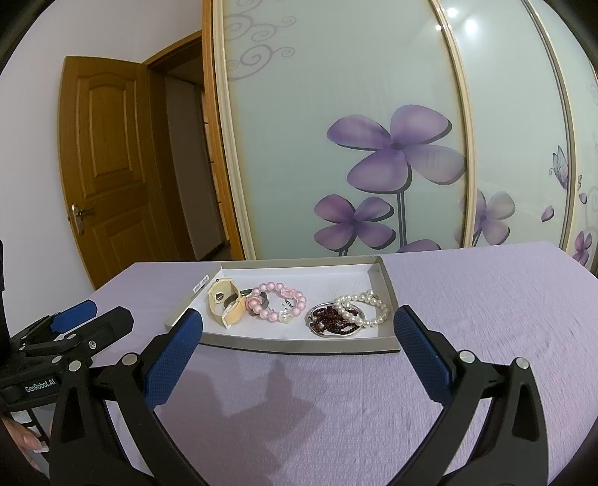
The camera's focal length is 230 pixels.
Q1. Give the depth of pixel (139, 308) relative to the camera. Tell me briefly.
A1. From the viewpoint of this photo, pixel (139, 308) is 13.3 inches away.

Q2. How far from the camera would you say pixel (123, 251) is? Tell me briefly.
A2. From the lens, pixel (123, 251) is about 45.1 inches away.

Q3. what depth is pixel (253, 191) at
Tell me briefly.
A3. From where the picture was taken, pixel (253, 191) is about 30.2 inches away.

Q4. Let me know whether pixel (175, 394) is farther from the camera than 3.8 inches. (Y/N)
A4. Y

